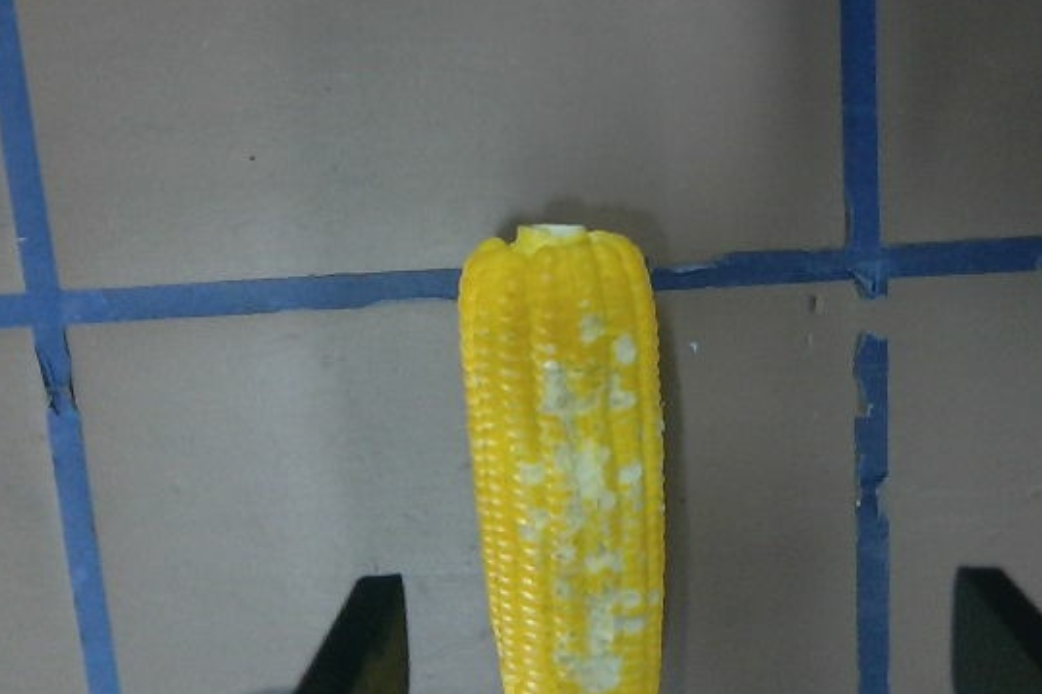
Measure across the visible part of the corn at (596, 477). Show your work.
Real size ≈ 4.9 cm
Edge pixels: (475, 485), (663, 474)
Size in pixels = √((663 − 475)² + (485 − 474)²) = 188 px
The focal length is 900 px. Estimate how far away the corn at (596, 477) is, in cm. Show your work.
Distance = focal length × real size ÷ size in pixels = 900 × 4.9 ÷ 188 = 23.5 cm
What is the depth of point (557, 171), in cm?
25.6
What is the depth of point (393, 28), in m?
0.249
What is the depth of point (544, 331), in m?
0.217
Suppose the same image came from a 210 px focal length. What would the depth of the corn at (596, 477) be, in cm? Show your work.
Distance = focal length × real size ÷ size in pixels = 210 × 4.9 ÷ 188 = 5.5 cm
